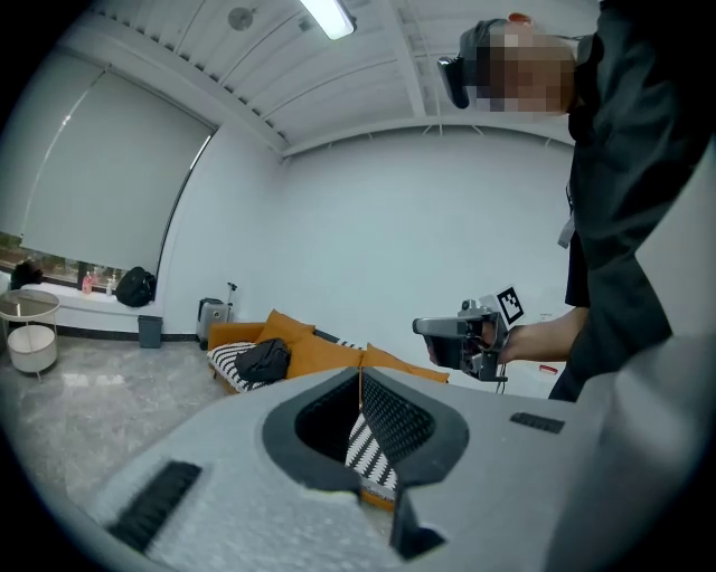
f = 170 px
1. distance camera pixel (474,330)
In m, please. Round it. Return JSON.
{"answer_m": 0.24}
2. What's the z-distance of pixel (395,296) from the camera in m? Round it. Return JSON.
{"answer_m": 1.25}
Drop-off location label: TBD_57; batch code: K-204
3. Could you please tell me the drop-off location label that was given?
The drop-off location label is TBD_57.
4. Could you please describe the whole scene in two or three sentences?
The view looks past the gripper into a bright room with white walls, a grey floor and a window with its blind mostly lowered. An orange sofa with cushions and a black-and-white patterned cover stands by the wall, with a dark bag on it, and a suitcase, a small bin and a round side table are nearby. On the right, a person in dark clothing and a cap holds a handheld device with a black-and-white square marker on it.
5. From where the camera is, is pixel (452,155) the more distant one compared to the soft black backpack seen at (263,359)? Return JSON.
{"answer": true}
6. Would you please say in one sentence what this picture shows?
A wide-angle view from a gripper shows a person in dark clothing holding a handheld device in a white-walled room with an orange sofa.
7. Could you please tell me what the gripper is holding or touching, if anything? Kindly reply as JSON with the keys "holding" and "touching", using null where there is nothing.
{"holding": null, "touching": null}
